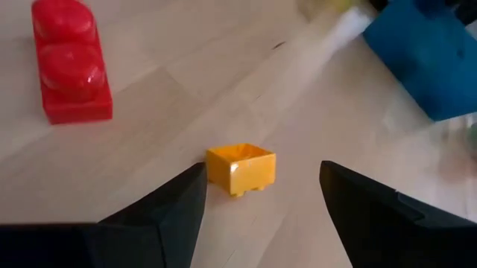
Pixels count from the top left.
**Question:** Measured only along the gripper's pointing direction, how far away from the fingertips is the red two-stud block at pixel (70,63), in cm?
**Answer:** 2.7 centimeters.

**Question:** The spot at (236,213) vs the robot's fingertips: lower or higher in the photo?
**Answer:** Lower.

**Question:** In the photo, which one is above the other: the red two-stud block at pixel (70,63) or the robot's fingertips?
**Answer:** The red two-stud block at pixel (70,63).

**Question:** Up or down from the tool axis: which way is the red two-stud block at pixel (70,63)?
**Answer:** Up.

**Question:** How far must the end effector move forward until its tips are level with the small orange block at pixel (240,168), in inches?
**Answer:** 1.0 inches.

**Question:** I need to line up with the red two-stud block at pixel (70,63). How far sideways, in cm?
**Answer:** Left: 9.2 centimeters.

